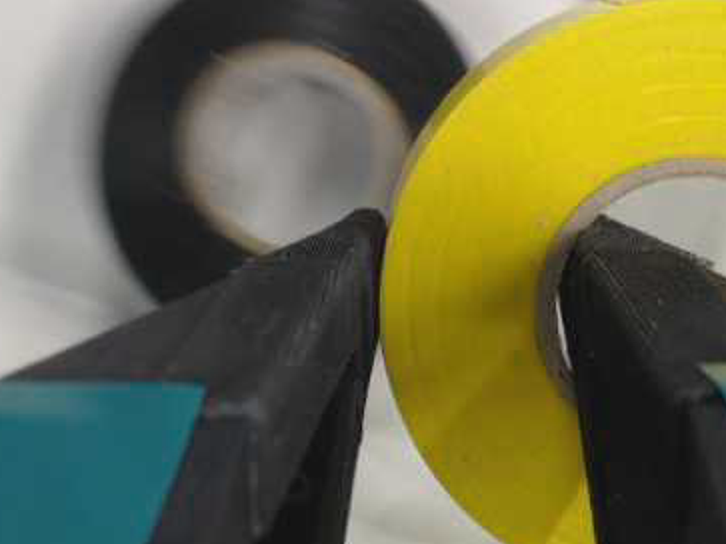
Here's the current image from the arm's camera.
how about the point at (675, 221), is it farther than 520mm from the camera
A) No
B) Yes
A)
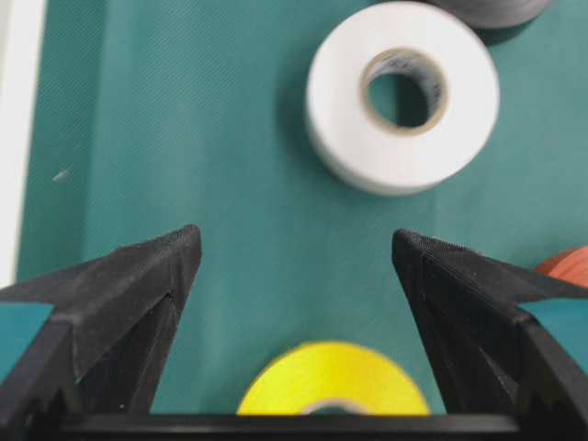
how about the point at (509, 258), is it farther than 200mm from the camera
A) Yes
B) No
A)
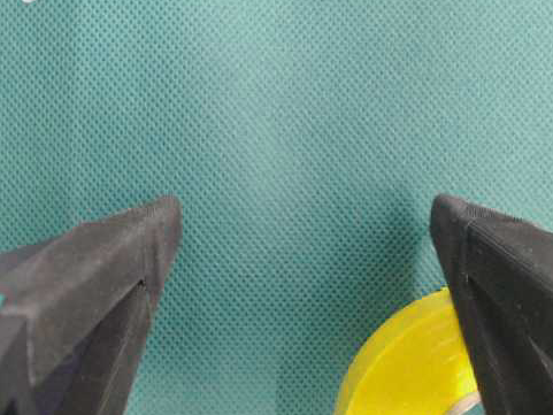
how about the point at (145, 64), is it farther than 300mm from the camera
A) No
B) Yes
A)
